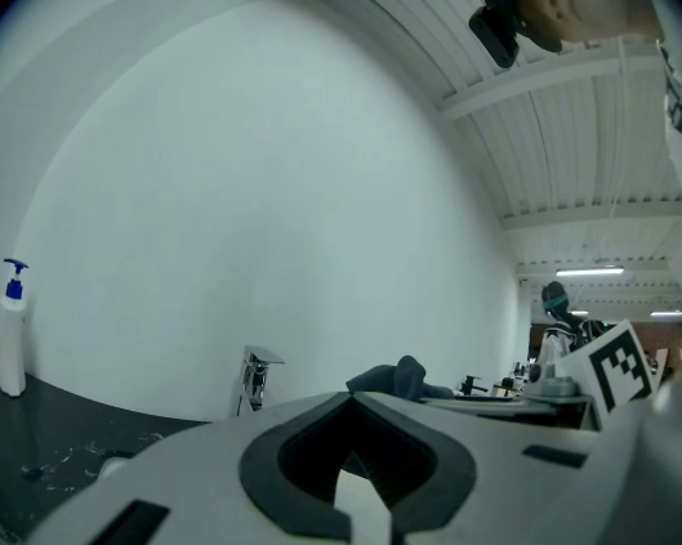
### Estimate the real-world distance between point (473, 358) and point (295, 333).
1.35m.

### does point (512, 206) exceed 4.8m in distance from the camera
No.

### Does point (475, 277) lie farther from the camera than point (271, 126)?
Yes.

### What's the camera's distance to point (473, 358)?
1.13m.

